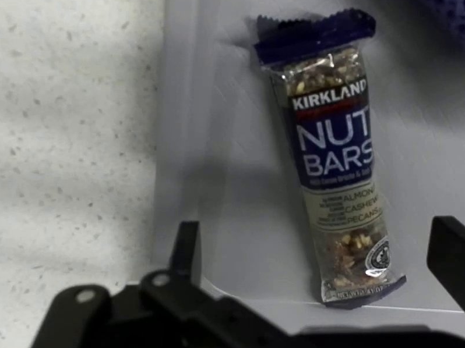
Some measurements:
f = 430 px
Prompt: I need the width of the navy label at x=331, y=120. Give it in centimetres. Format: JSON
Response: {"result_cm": 3.3}

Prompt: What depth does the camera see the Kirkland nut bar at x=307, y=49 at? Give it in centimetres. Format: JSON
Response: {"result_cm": 16.2}

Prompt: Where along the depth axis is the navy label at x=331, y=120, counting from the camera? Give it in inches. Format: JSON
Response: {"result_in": 6.8}

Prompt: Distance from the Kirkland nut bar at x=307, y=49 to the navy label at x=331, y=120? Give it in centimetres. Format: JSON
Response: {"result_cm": 3.0}

